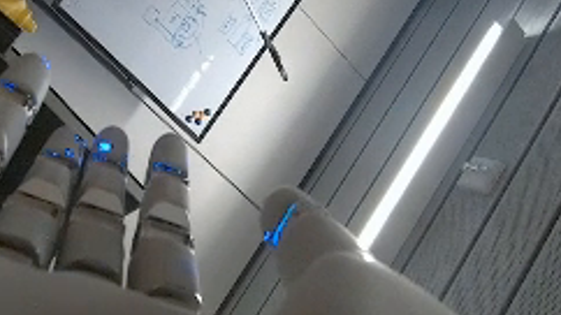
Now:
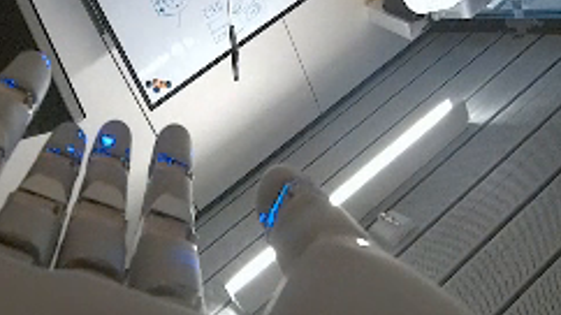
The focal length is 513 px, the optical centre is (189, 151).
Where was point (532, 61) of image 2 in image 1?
out of view
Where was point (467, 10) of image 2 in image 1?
out of view
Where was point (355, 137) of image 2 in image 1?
[409, 94]
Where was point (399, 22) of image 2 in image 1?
out of view
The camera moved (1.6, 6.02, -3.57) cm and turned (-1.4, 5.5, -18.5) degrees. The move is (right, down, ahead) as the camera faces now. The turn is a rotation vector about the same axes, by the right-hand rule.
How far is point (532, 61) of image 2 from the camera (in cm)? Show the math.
Same point in image 1: out of view, so can't triangulate
Estimated depth ≈ 236.4 cm
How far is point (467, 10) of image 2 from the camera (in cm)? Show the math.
Same point in image 1: out of view, so can't triangulate
Estimated depth ≈ 237.5 cm
